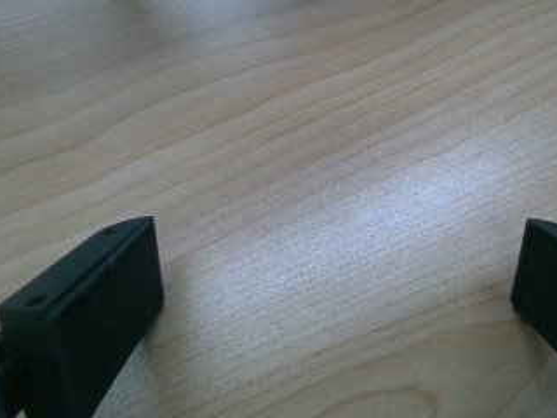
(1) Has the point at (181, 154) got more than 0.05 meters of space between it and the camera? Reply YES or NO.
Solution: YES
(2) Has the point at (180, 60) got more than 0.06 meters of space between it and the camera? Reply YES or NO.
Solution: YES
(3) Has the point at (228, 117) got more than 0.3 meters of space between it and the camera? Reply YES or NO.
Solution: NO
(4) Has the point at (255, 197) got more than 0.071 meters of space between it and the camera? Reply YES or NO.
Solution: YES
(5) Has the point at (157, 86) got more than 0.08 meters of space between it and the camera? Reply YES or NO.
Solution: YES
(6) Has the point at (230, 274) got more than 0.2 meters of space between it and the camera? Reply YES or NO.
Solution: NO
